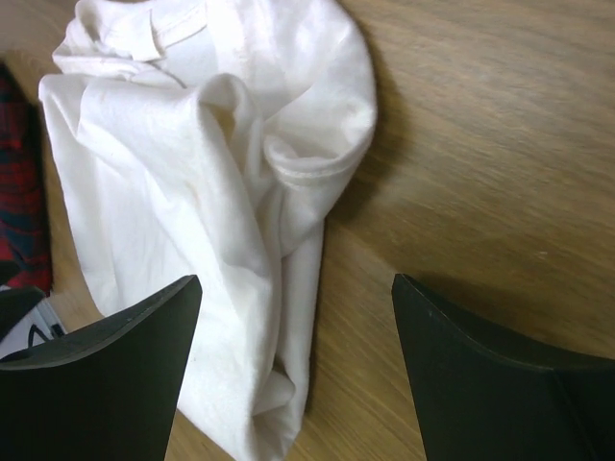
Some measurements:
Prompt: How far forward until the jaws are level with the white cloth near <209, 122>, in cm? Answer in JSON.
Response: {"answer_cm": 4.3}

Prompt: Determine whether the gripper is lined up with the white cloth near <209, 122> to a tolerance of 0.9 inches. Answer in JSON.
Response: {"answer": false}

